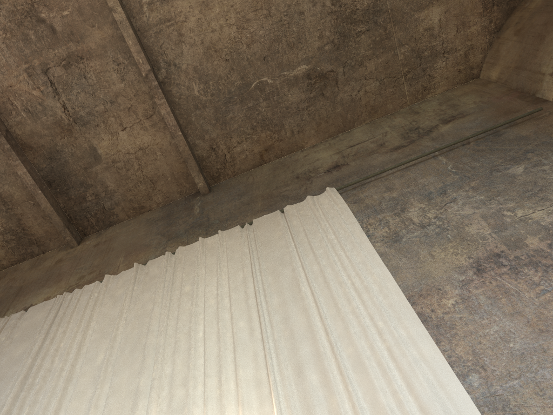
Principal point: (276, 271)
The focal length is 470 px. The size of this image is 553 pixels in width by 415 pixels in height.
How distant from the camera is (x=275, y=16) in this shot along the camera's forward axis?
911 cm

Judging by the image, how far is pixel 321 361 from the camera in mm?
4754

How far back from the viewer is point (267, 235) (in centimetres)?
744

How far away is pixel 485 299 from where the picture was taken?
193 inches

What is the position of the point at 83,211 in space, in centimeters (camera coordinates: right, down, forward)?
(-430, -135, 1060)

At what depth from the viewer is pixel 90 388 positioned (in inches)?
229

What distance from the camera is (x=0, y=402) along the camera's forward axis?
20.5 ft

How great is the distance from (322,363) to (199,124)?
22.7 feet

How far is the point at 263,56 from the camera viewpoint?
31.0 ft

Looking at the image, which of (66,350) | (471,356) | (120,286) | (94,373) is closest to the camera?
(471,356)

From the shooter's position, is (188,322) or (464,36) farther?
(464,36)

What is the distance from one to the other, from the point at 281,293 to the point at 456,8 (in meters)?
7.39

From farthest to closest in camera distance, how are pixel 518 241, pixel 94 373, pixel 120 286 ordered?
pixel 120 286
pixel 94 373
pixel 518 241

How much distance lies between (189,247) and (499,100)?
633 cm

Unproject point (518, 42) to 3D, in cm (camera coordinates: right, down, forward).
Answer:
(463, -439, 909)

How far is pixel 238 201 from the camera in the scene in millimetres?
9384

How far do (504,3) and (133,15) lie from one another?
23.8ft

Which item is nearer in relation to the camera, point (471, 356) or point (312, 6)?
point (471, 356)

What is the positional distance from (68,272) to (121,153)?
2726 millimetres

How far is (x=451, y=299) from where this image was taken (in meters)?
5.06

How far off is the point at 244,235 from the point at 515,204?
3982 millimetres

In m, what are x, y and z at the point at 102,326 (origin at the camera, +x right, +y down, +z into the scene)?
(-2.53, 0.80, 6.90)

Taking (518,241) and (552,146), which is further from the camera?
(552,146)
